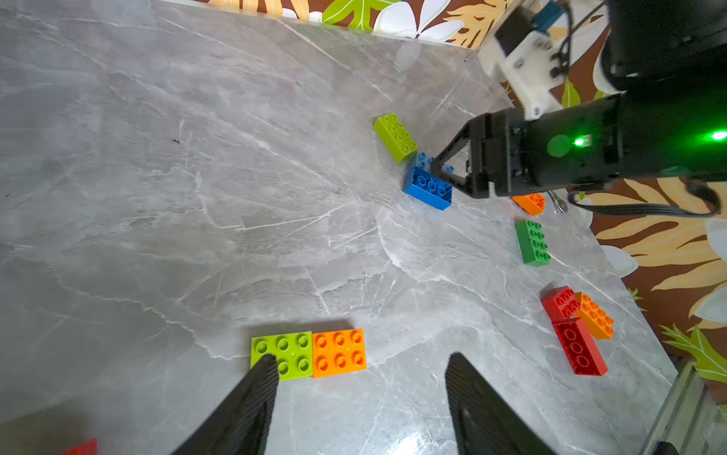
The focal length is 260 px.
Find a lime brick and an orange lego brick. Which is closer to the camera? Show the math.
Lime brick: pixel (390, 128), depth ≈ 35.3 cm
Orange lego brick: pixel (339, 348), depth ≈ 22.3 cm
Depths: 22.3 < 35.3
Closer to the camera: orange lego brick
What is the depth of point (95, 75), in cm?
24.9
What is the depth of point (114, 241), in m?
0.206
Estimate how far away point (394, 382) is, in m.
0.250
